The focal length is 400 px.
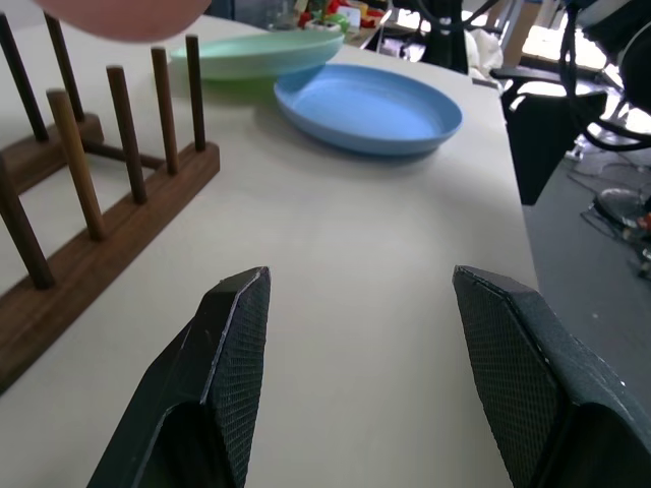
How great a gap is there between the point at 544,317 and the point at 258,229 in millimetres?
212

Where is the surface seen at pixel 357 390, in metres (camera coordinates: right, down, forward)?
(0.015, 0.067, 0.185)

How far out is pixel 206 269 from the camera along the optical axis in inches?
9.12

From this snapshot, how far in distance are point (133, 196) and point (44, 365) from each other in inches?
4.14

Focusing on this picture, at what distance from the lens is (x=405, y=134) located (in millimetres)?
406

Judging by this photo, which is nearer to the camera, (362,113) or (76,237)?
(76,237)

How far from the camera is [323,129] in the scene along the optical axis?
34.8cm

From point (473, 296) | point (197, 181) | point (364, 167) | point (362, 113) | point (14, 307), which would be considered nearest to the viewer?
point (473, 296)

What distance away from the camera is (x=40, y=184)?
26.8cm

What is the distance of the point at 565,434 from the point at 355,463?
11.9 cm

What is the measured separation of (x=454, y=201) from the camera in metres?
0.33

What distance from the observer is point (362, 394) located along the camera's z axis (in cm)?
18.4

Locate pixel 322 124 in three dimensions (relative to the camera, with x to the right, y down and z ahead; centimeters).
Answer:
(-0.2, -10.4, 34.6)

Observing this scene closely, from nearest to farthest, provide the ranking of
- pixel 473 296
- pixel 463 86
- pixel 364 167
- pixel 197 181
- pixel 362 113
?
1. pixel 473 296
2. pixel 197 181
3. pixel 364 167
4. pixel 362 113
5. pixel 463 86

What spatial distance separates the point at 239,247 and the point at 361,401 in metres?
0.12

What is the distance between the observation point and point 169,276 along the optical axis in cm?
22.4

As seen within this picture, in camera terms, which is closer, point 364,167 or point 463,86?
point 364,167

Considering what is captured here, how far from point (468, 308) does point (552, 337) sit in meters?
0.03

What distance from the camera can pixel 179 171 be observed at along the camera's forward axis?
10.72 inches

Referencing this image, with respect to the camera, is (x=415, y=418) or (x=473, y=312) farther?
(x=415, y=418)

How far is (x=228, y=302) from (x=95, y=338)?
14.6 cm

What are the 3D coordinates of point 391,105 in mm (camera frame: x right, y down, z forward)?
(75, -162, 462)

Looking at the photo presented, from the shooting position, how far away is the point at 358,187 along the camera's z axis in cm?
32.3
